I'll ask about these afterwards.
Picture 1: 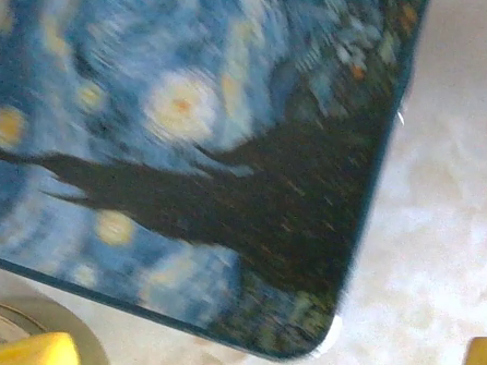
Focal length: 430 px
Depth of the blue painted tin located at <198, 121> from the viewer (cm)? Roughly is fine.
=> 13 cm
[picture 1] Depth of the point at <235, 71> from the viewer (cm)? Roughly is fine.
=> 13 cm
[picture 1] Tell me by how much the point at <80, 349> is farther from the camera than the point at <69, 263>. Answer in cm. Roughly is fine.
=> 5 cm
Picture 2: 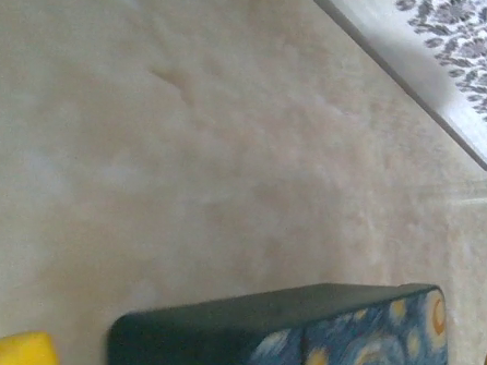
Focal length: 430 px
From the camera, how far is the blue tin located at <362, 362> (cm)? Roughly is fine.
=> 17 cm
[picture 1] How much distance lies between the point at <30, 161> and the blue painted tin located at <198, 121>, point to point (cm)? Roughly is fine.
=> 5 cm
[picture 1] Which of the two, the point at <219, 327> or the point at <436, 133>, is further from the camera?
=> The point at <436, 133>
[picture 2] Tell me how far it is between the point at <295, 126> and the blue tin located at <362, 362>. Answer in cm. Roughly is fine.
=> 16 cm
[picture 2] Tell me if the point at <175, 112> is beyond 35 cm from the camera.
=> No
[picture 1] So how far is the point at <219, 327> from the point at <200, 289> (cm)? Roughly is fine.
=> 1 cm
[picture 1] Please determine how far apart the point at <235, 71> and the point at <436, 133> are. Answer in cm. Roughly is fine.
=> 11 cm
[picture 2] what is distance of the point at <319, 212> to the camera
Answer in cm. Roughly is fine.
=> 29 cm
